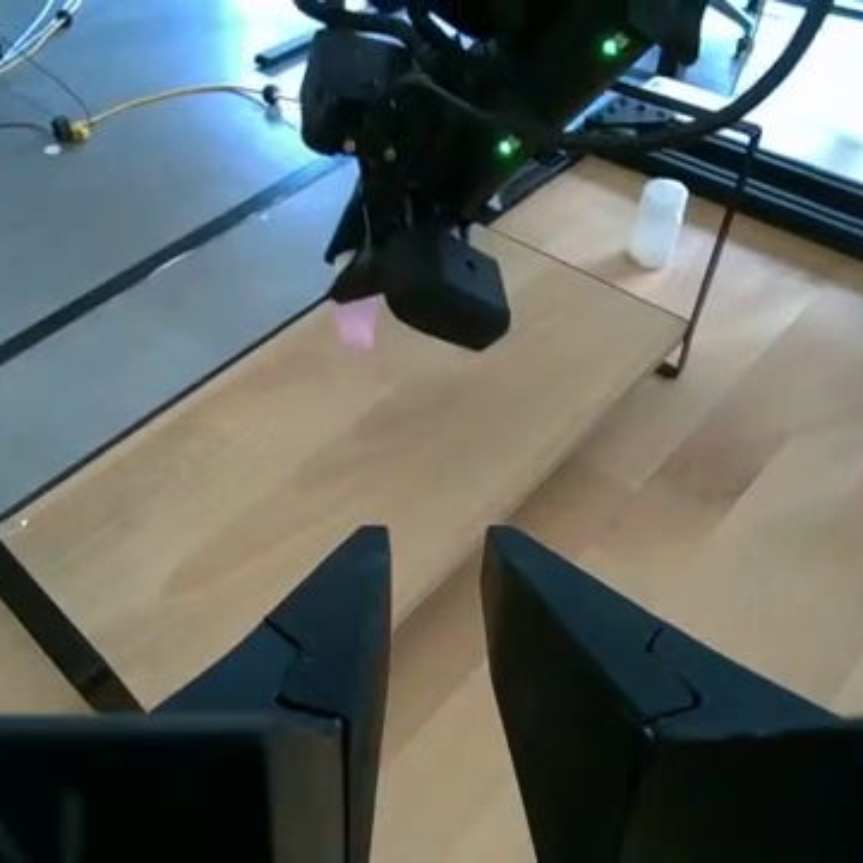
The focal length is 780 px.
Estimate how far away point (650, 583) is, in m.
0.43
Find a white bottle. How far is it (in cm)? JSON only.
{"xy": [660, 212], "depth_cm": 58.6}
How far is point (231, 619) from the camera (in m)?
0.38
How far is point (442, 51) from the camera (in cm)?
33.0
